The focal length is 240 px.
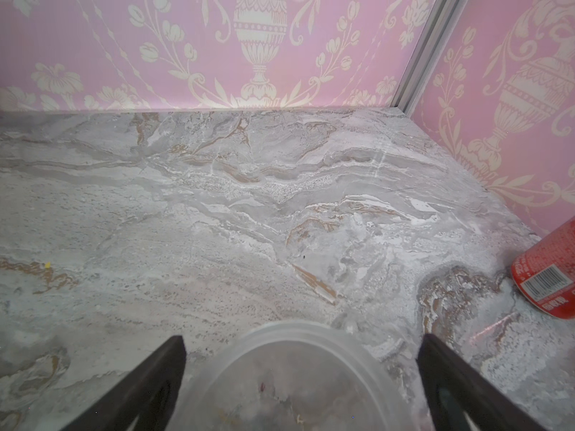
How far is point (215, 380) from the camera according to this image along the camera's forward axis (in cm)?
17.0

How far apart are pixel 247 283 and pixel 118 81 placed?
1.140 feet

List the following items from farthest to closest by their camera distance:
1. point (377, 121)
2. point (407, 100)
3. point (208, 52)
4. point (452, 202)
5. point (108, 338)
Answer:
point (407, 100)
point (377, 121)
point (208, 52)
point (452, 202)
point (108, 338)

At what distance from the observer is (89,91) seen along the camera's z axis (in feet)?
1.176

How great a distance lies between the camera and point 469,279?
24.8cm

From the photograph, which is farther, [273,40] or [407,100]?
[407,100]

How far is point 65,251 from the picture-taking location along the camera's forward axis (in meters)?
0.215

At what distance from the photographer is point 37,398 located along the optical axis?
0.155m

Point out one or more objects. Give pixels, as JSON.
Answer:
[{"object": "clear lidless jar", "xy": [289, 376]}]

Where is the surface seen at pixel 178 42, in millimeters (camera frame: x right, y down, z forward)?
(-154, -229, 347)

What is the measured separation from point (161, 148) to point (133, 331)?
214 millimetres

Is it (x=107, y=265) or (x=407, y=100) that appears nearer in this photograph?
(x=107, y=265)

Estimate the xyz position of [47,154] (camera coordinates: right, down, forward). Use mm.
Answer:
(-269, -64, 284)

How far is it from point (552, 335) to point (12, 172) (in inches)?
21.97

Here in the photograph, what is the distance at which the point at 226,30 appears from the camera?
0.353 m

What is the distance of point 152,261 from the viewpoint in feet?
0.719

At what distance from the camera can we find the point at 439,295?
232 mm

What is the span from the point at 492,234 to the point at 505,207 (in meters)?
0.072
